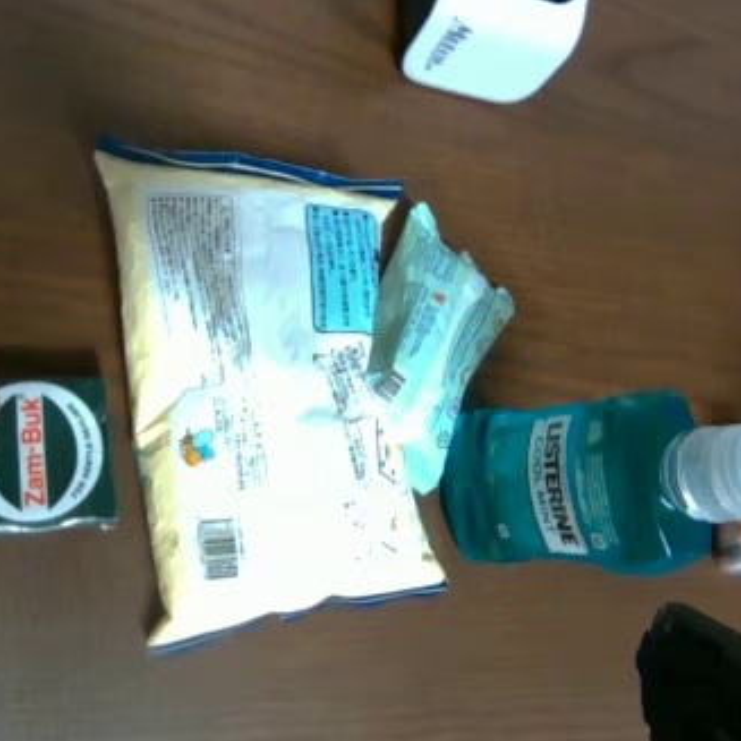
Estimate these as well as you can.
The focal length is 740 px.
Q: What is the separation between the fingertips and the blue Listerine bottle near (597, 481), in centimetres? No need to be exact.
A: 23 centimetres
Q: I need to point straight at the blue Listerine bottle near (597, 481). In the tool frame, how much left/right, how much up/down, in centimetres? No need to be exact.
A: 12 centimetres right, 9 centimetres down
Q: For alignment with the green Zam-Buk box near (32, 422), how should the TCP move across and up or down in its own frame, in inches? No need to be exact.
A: 4 inches left, 3 inches down
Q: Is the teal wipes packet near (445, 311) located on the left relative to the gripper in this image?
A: no
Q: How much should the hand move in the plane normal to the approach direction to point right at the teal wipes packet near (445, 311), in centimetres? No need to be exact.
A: 8 centimetres right, 5 centimetres down
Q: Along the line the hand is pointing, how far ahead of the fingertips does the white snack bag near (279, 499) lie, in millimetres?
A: 183 millimetres
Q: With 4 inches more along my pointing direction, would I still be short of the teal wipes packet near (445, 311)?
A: yes
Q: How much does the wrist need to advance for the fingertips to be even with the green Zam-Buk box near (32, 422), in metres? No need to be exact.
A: 0.19 metres
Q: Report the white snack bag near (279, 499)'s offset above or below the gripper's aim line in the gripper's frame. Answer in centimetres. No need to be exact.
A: 10 centimetres down
